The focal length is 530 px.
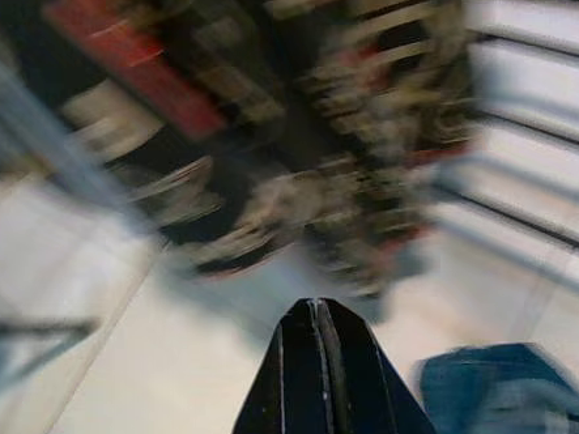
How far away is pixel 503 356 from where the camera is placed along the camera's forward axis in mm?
589

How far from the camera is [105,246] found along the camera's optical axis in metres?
0.874

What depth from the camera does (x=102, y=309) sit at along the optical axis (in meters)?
0.841

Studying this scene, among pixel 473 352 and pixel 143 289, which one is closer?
pixel 473 352

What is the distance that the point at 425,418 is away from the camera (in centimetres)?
7.8

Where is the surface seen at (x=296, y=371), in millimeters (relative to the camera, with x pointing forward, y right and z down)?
(81, 1, 24)

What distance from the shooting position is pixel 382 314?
2.312 feet

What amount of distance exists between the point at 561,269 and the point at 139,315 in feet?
1.990

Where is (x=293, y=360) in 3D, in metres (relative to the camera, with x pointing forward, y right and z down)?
(0.083, 0.001, 0.023)

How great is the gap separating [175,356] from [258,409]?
75.3 centimetres

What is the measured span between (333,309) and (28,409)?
92.4 cm

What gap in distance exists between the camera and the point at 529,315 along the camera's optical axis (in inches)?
25.27

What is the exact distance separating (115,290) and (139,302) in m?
0.049

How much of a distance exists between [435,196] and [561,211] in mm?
155

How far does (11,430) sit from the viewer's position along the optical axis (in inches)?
33.45

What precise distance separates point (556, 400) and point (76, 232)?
757 millimetres

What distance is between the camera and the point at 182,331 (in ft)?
2.615

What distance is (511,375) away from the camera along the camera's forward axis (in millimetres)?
573

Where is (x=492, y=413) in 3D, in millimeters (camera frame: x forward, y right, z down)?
(560, 219, 213)
